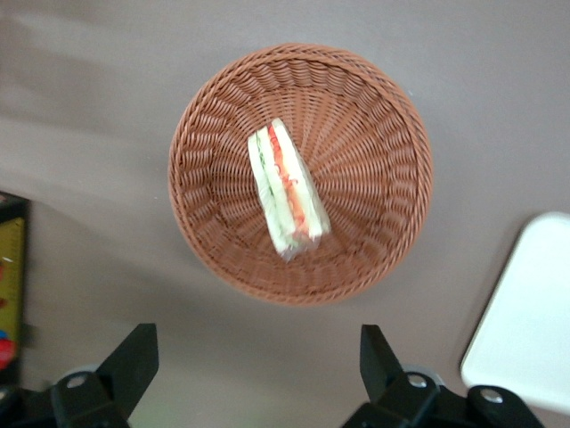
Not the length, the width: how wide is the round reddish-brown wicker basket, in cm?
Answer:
28.6 centimetres
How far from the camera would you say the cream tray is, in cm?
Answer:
46.3 centimetres
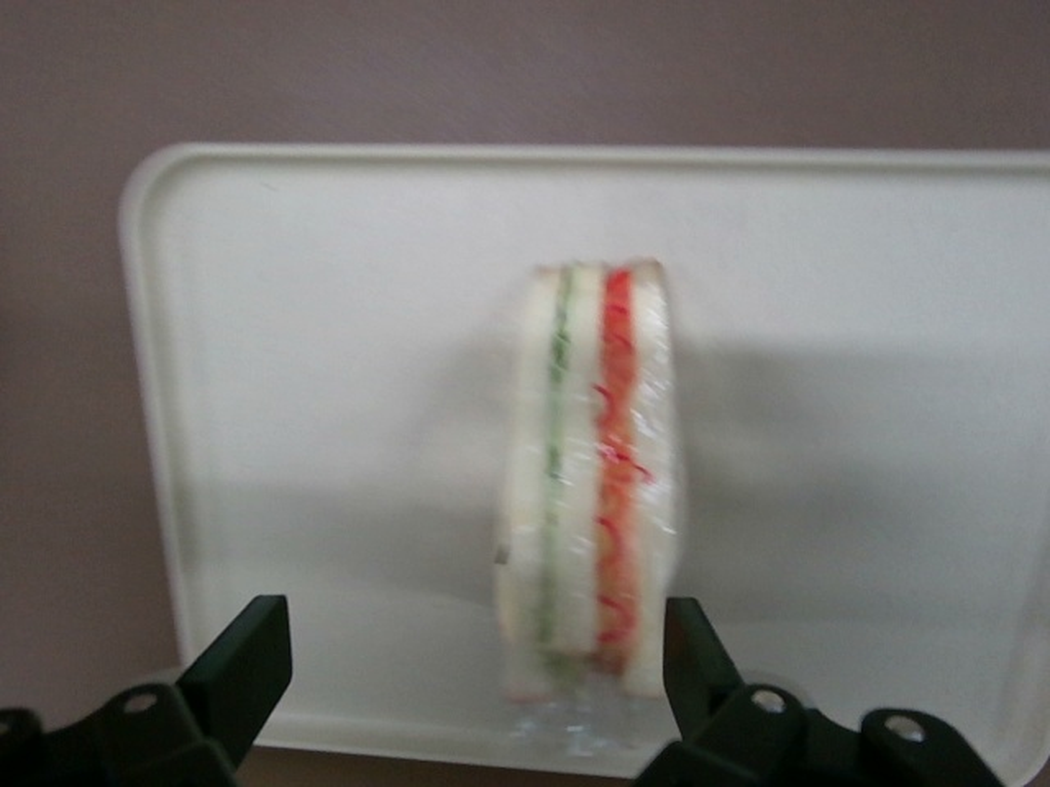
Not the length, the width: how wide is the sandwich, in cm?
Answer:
5.2 centimetres
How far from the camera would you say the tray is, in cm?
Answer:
25.4 centimetres
